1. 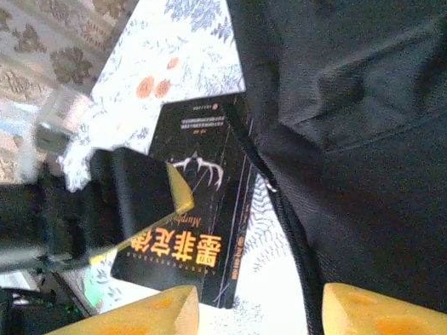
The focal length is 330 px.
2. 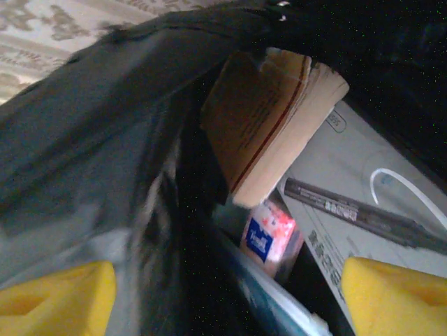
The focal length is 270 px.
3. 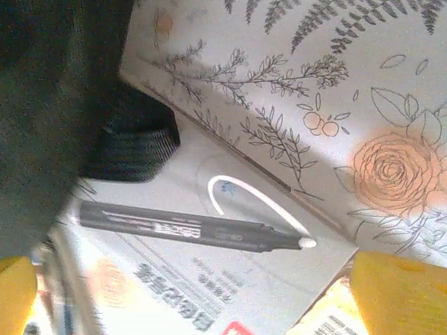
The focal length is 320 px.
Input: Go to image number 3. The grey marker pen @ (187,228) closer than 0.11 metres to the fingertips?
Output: Yes
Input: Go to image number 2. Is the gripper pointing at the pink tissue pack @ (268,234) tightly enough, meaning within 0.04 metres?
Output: No
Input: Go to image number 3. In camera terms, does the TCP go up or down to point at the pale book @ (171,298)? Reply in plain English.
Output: To line up on the pale book @ (171,298), the camera view shows the gripper should go down.
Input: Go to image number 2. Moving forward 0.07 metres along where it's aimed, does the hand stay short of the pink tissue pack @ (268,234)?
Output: Yes
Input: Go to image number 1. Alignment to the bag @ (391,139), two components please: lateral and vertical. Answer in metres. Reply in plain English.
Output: To point right at the bag @ (391,139), I need to shift 0.059 metres to the right and 0.023 metres up.
